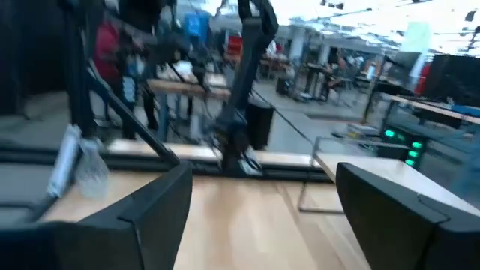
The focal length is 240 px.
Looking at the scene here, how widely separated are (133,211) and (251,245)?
0.41 m

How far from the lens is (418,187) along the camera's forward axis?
1.349 ft

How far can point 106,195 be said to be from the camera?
20.02 inches

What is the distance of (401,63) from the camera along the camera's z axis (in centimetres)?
336.4

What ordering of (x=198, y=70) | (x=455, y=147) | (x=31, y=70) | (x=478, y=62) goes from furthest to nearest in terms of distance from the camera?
1. (x=31, y=70)
2. (x=478, y=62)
3. (x=455, y=147)
4. (x=198, y=70)

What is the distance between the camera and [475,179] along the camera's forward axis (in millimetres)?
2520

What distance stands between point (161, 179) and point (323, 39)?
527.8cm

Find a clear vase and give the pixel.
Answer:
(85, 169)

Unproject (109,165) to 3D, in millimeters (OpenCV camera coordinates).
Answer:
(-327, 80, 606)

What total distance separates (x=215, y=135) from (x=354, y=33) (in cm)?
492.1

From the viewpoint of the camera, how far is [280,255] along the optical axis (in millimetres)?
419

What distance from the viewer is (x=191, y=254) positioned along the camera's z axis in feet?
1.30

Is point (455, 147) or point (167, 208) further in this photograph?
point (455, 147)

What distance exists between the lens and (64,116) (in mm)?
3364

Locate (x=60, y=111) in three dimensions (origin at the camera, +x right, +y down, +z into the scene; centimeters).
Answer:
(-262.9, -32.2, 353.5)

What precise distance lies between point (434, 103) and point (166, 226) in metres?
3.84

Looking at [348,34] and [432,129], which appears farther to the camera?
[348,34]

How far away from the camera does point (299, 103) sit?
4994mm
